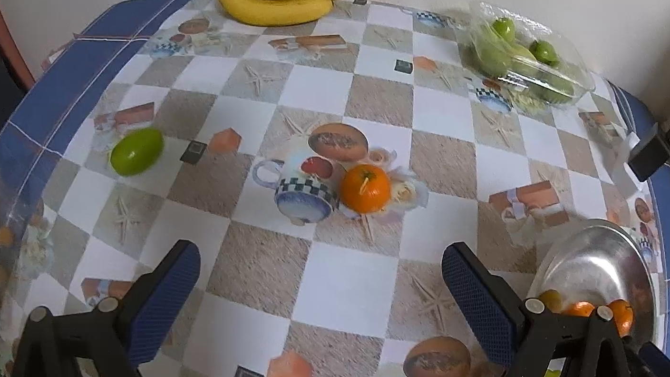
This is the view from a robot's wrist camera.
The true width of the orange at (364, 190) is 0.04 meters.
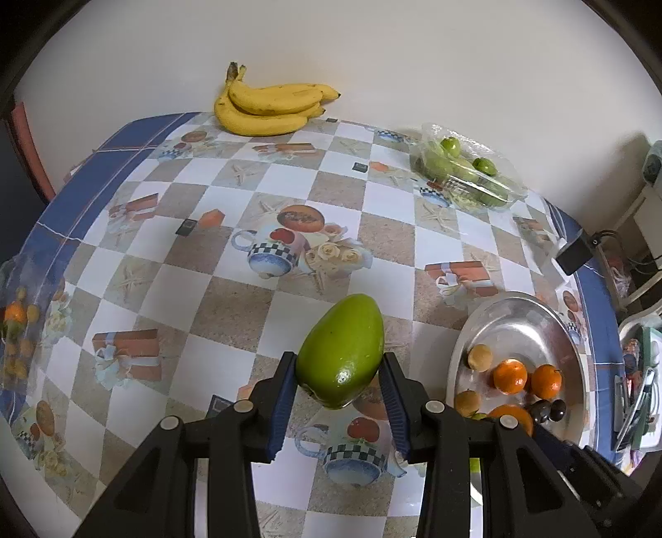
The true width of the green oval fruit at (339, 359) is 0.03 meters.
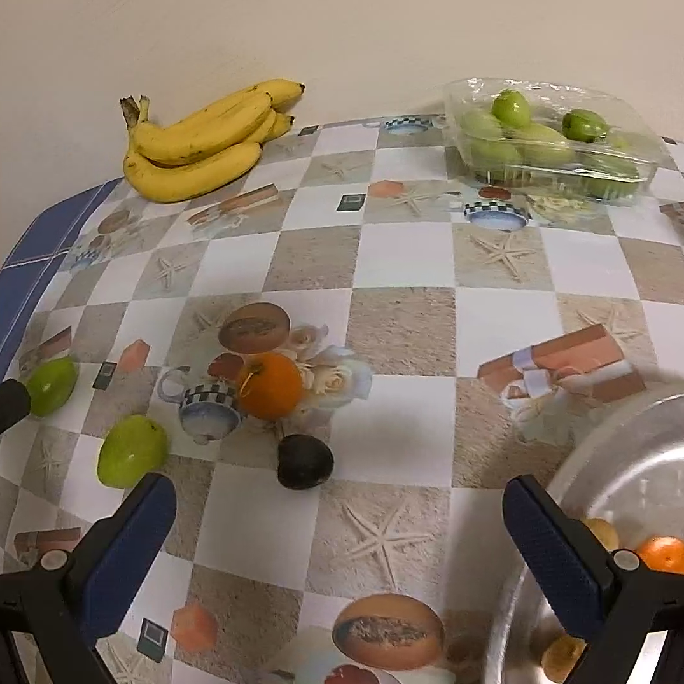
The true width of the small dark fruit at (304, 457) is 0.03 meters.
